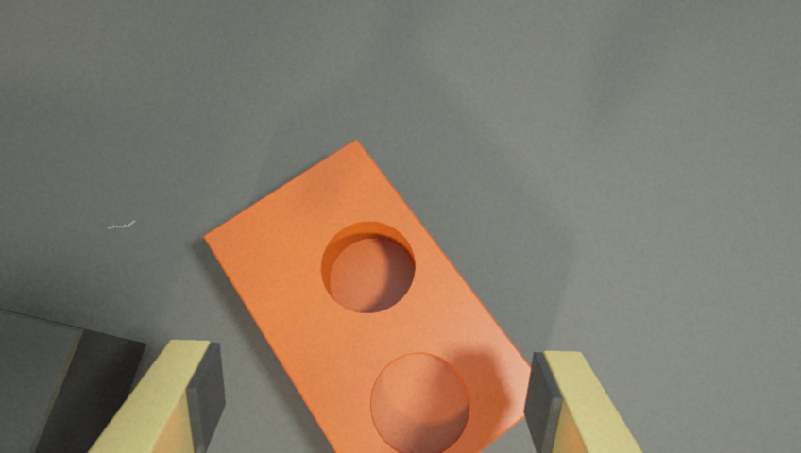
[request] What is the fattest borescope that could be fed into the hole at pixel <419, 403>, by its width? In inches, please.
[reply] 1.0 inches
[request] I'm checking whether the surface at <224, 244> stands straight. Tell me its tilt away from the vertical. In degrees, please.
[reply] 90°
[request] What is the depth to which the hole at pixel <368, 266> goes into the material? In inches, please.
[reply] 0.7 inches
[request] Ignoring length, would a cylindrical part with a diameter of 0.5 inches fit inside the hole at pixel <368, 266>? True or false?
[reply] True
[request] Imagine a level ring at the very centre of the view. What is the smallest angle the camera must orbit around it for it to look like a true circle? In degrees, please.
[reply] 18°
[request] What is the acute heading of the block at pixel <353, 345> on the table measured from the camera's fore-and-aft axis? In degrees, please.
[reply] 31°
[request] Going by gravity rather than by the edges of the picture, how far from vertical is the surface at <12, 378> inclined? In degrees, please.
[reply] 90°
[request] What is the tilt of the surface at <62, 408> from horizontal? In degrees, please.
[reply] 90°
